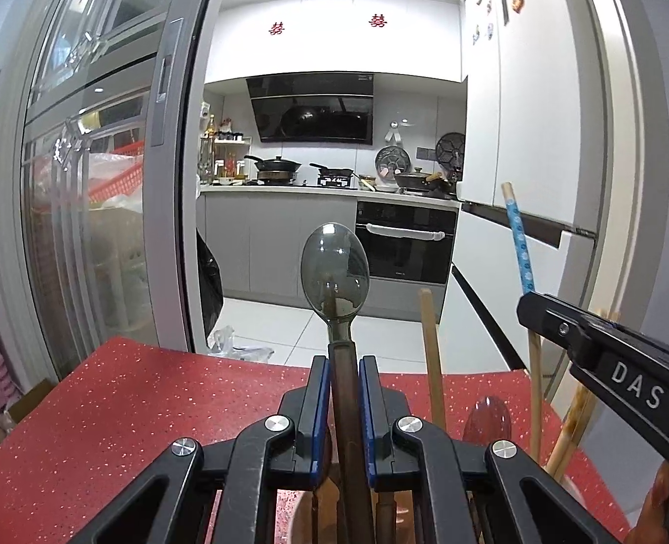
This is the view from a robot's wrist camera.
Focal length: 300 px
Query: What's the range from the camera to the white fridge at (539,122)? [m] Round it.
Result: 0.48 m
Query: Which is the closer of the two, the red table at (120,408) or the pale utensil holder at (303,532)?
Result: the pale utensil holder
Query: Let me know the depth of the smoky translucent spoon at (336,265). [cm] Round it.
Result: 14 cm
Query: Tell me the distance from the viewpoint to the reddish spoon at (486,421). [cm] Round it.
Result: 14 cm
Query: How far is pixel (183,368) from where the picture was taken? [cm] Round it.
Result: 42 cm
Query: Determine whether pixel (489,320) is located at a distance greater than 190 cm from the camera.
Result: no
